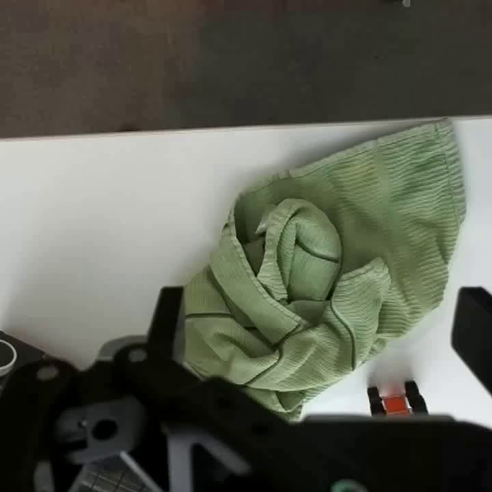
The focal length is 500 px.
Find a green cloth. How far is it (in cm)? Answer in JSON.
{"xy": [320, 282], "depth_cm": 48.7}
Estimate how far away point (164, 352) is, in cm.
12.1
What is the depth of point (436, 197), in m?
0.467
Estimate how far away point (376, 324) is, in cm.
48.0
